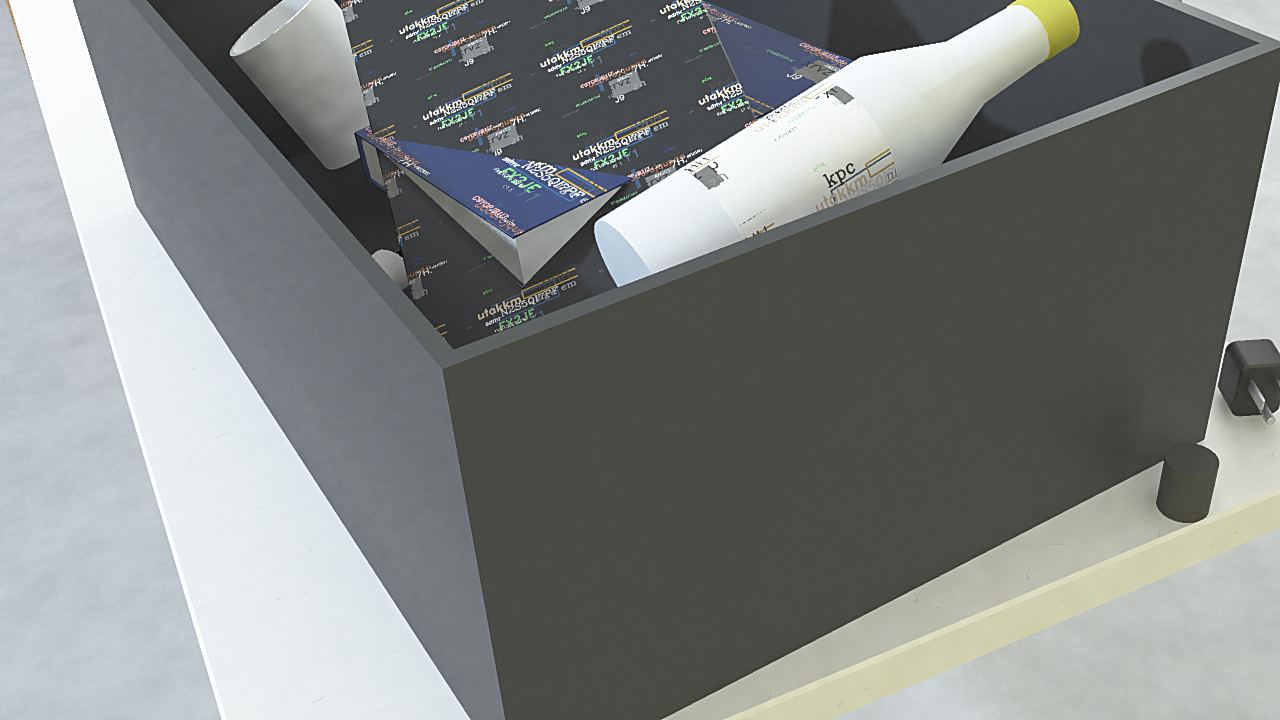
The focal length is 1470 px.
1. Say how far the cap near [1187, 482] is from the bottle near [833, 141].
Roughly 9.9 in
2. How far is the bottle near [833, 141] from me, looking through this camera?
Roughly 23.7 in
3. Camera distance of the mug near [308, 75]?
Roughly 35.7 in
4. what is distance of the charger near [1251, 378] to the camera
Roughly 29.8 in
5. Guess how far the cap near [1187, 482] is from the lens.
Roughly 27.5 in
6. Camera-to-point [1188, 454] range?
Roughly 27.8 in
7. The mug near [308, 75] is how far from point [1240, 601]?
Roughly 42.7 in
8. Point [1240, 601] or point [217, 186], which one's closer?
Point [217, 186]
